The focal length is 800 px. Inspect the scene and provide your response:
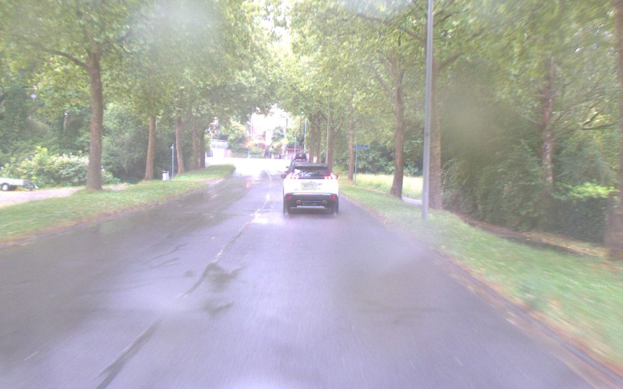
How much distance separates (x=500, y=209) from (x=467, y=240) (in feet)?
79.6

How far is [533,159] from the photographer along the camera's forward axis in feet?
113

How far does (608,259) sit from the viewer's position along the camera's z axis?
1281cm

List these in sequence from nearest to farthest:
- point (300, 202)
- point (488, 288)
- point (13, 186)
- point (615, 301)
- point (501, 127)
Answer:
point (615, 301)
point (488, 288)
point (300, 202)
point (501, 127)
point (13, 186)

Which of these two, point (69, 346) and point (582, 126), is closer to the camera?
point (69, 346)

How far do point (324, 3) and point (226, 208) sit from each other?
786 centimetres

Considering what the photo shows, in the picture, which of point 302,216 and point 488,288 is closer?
point 488,288

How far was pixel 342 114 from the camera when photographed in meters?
77.3

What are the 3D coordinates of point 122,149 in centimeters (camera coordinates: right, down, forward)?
(-1727, -389, 7327)

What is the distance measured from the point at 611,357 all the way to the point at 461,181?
1585 inches

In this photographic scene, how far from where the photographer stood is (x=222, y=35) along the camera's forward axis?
3823 centimetres

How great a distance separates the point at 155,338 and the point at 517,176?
31122mm

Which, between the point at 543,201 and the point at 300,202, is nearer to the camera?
the point at 300,202

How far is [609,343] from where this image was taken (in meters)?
6.49

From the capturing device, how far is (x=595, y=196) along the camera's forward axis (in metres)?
30.3

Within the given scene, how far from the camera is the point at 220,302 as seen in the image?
8.66 m

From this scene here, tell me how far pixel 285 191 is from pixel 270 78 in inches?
1788

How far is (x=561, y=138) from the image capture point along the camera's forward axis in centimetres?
3603

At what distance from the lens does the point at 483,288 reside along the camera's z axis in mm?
9758

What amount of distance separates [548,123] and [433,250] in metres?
18.4

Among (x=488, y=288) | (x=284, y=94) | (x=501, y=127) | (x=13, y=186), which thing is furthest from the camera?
(x=284, y=94)

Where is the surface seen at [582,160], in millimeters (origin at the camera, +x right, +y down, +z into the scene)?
(11510, -1388, 33393)

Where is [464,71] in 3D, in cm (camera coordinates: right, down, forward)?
(747, -575, 3867)
